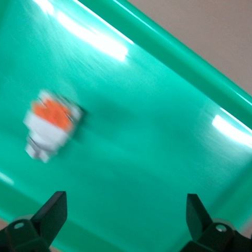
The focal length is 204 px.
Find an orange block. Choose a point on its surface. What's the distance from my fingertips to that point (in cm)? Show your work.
Where the fingertips would meet: at (126, 205), depth ≈ 16.4 cm
Orange block: at (51, 126), depth ≈ 18.7 cm
Forward = object depth - fingertip depth = 18.7 - 16.4 = 2.3 cm
Right of the fingertips ≈ -7.1 cm
Down from the fingertips ≈ -6.4 cm
Total distance = √(forward² + right² + down²) = √(2.3² + (-7.1)² + (-6.4)²) = 9.8 cm
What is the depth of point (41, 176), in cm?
23.5
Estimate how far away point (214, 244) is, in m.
0.089
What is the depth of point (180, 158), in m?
0.225
